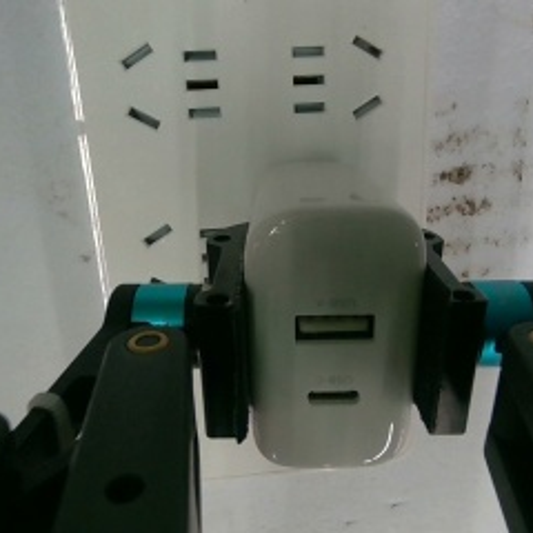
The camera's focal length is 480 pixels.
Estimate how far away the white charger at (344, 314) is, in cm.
8.7
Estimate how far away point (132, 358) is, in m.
0.071
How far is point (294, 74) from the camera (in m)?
0.113
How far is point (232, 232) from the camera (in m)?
0.120
